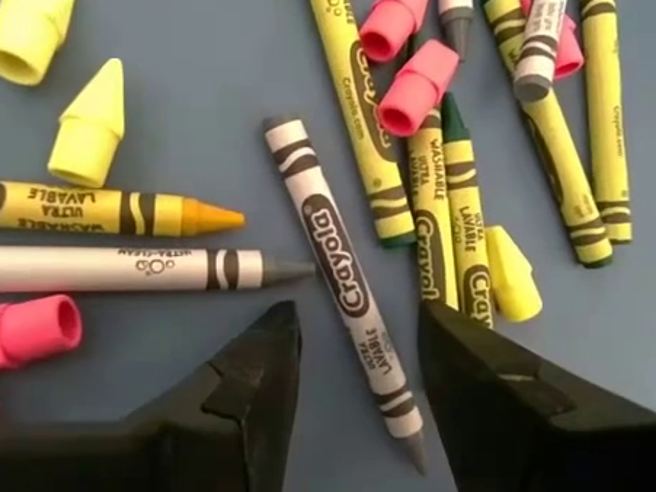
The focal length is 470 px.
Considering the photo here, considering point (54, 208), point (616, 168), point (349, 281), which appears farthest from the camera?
point (616, 168)

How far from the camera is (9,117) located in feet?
0.292

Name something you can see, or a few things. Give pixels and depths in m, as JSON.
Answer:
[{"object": "white crayon", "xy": [346, 280], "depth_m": 0.108}]

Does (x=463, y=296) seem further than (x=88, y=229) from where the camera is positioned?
Yes

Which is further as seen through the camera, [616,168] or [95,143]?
[616,168]

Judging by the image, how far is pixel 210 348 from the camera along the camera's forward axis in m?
0.102

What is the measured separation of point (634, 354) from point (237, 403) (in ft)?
0.451

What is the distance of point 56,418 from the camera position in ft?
0.297

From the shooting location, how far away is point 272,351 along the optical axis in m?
0.079

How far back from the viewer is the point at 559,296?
138mm

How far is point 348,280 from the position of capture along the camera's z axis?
0.355 feet

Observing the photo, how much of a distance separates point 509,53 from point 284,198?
7.4cm

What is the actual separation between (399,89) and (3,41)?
0.076 meters

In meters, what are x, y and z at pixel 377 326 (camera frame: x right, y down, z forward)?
(0.011, 0.019, 0.111)

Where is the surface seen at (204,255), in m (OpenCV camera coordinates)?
(-0.025, 0.002, 0.097)

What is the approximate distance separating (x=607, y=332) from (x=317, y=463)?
0.096 meters

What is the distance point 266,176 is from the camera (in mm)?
107

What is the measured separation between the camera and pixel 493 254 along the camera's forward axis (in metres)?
0.123
